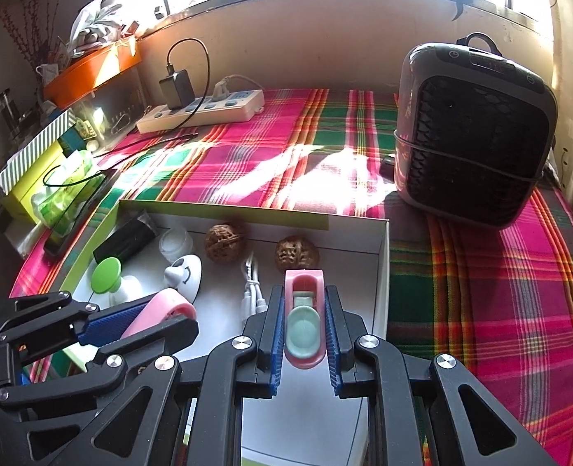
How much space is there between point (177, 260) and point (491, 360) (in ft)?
0.729

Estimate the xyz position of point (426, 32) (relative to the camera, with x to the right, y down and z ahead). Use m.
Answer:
(0.227, -0.335, 0.274)

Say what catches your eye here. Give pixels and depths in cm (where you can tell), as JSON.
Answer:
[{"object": "pale green insert", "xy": [304, 320], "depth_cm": 10.3}, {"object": "grey heater", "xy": [472, 130], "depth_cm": 11.4}, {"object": "phone", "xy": [79, 217]}, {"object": "charger", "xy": [176, 90], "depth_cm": 35.0}, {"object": "plaid cloth", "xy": [489, 283], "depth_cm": 13.6}, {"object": "green packet", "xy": [62, 188]}]

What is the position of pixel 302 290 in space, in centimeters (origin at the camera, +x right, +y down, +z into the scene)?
(0.7, 2.6, 11.5)

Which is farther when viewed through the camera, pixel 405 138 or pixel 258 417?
pixel 405 138

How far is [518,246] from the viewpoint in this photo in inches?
5.77

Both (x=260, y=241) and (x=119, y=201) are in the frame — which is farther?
(x=119, y=201)

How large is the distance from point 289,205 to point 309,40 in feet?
1.160

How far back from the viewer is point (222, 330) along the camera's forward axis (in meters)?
0.150

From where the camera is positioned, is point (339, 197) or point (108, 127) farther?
point (108, 127)

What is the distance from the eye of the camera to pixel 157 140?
370 mm

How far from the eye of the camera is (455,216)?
0.528 ft

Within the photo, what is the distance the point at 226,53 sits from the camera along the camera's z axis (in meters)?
0.411

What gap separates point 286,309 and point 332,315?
0.90 inches

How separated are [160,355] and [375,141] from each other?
283 mm

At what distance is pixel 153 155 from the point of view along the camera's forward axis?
330 mm

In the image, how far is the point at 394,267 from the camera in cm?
16.1

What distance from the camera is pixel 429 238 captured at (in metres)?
0.170
